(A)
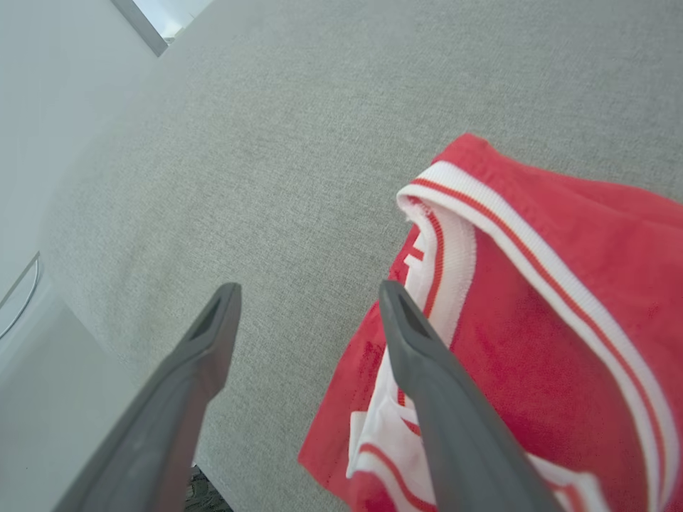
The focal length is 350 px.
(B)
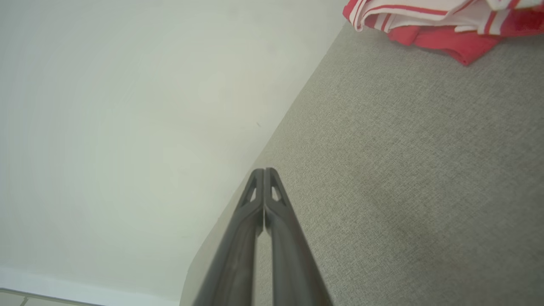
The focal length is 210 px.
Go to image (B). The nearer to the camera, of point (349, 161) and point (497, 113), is point (497, 113).
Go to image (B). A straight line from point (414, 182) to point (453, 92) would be 7.9cm long.
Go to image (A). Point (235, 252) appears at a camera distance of 23.6cm.
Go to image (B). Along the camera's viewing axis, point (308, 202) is 26.3cm out.
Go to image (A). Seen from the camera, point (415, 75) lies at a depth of 24.7cm.
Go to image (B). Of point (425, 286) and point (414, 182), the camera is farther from point (414, 182).
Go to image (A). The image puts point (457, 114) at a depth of 21.4cm.
